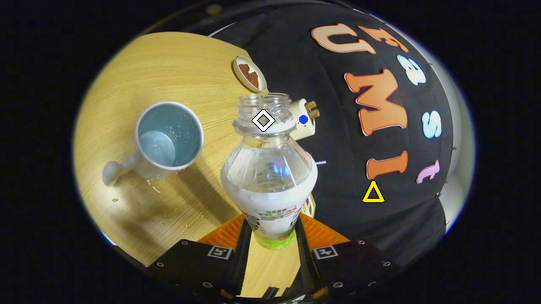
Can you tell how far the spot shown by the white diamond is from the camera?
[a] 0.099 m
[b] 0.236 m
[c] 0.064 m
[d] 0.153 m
[c]
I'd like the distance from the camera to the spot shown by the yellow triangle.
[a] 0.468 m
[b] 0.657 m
[b]
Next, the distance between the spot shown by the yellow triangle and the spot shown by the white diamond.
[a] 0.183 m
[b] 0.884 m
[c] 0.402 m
[b]
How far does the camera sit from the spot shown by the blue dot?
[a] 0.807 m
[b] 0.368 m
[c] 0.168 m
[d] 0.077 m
[b]
